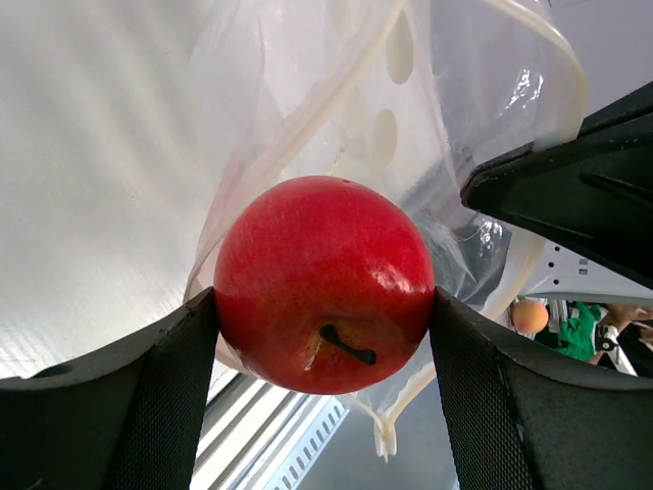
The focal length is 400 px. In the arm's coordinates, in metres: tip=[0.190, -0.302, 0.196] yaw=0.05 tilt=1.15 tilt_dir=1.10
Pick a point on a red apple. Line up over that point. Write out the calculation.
Red apple: at (324, 281)
Where the gripper would land: (325, 295)
Error right in the picture ≈ -0.022 m
Error up in the picture ≈ 0.006 m
Picture right, in the arm's axes = (cos(yaw), sin(yaw)) = (cos(0.05), sin(0.05)) = (0.999, 0.050)
Picture up, in the arm's axes = (-sin(yaw), cos(yaw)) = (-0.050, 0.999)
Move = error right × picture right + error up × picture up = -0.022 × (0.999, 0.050) + 0.006 × (-0.050, 0.999) = (-0.022, 0.005) m
Target = tip + move = (0.190, -0.302) + (-0.022, 0.005) = (0.168, -0.297) m
Distance to move = √((-0.022)² + 0.005²) = 0.023 m
Already lined up (within 0.02 m)? 0.023 ≥ 0.02, so no
